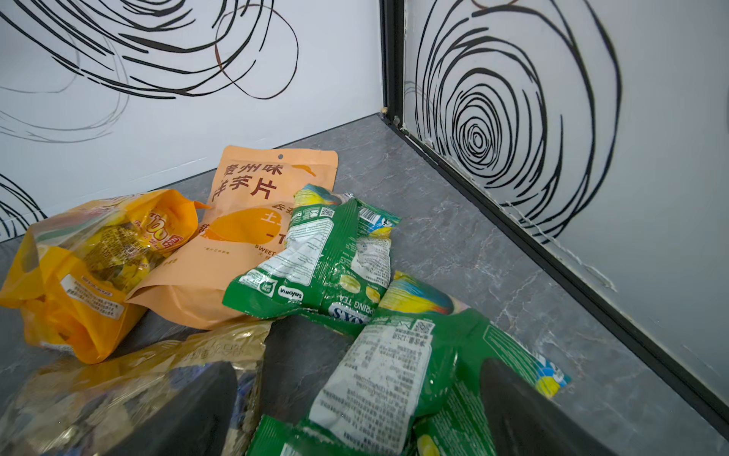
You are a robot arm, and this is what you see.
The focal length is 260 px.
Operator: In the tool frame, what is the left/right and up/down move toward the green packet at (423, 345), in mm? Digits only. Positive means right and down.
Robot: 40, 36
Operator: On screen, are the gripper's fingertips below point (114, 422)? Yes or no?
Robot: No
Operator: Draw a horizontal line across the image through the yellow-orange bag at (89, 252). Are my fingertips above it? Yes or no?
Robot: No
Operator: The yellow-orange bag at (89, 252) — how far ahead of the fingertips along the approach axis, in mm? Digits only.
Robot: 120
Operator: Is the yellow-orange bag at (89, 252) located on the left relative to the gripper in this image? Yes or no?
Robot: Yes
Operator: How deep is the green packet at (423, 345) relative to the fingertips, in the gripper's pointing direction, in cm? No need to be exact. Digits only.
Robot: 4
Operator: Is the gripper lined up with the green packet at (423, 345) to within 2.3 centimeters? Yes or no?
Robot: No
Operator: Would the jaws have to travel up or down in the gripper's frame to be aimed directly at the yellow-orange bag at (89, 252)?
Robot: down
